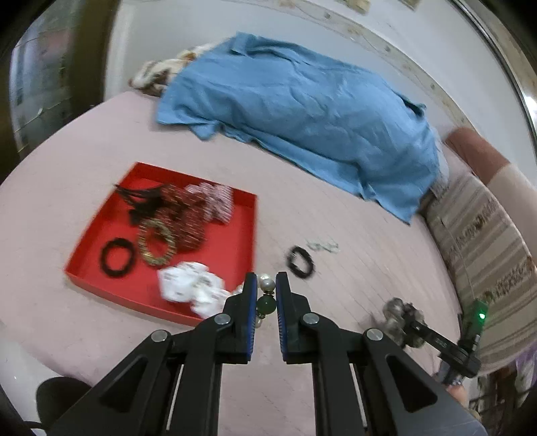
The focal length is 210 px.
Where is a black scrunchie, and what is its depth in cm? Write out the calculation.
Position in the image: (295, 250)
Edges: (289, 252), (311, 274)
Apparent size = √((311 − 289)² + (274 − 252)²) = 31 px
Actual size ≈ 5.4 cm
Depth = focal length × actual size / apparent size = 210 × 5.4 / 31 = 36.6 cm
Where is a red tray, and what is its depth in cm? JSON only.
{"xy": [226, 252], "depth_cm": 30.0}
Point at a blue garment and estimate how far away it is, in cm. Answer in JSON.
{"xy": [329, 115], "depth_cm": 51.9}
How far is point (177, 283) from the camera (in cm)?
19.5
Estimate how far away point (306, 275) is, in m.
0.330
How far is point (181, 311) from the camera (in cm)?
21.6
